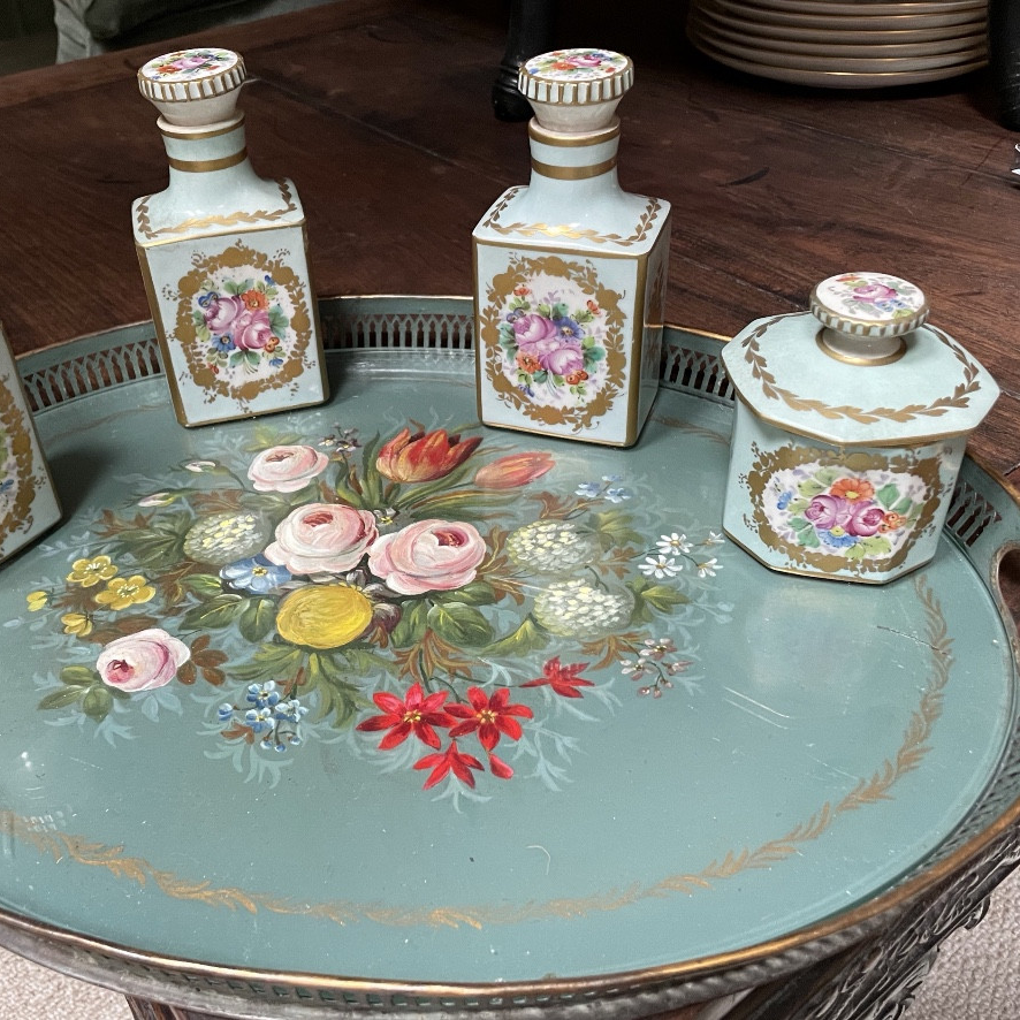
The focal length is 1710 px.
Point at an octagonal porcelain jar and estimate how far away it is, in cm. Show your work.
Location: (847, 429)
Endpoints: (814, 573), (887, 275)
Apparent span = √((887 - 814)² + (573 - 275)²) = 307 px
Real span ≈ 11.8 cm
Depth = focal length · real span / apparent span = 1710 · 11.8 / 307 = 65.7 cm
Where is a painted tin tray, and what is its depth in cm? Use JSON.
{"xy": [412, 705], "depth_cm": 65.8}
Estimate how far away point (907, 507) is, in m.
0.664
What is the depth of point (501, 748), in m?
0.636
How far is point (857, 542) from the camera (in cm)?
67.9
